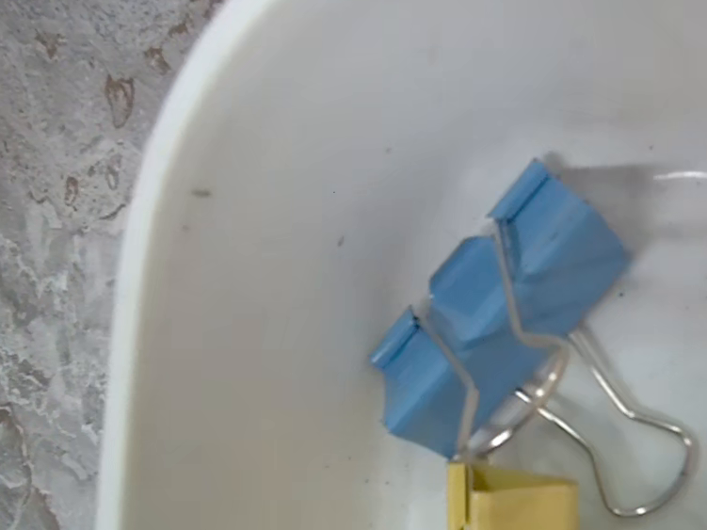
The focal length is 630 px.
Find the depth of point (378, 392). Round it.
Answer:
5 in
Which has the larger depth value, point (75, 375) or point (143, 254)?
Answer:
point (75, 375)
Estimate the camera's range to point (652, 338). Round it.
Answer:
4 in
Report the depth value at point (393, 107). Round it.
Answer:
4 in
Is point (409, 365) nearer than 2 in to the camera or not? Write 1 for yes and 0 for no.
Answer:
0
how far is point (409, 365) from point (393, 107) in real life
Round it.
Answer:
2 in
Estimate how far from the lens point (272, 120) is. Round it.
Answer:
4 in
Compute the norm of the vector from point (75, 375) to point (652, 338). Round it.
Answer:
7 in
